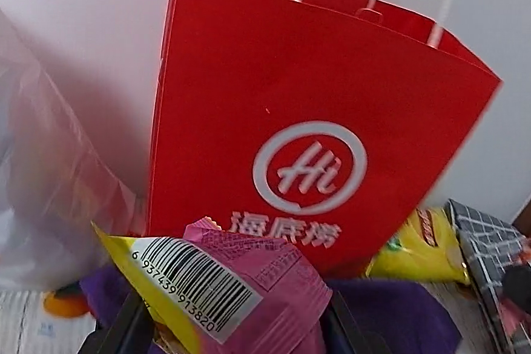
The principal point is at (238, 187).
Q1. Give the barcode's coordinates in the camera frame, in millimetres, with axes x right, y forward, z up.
A1. (-7, 96, -23)

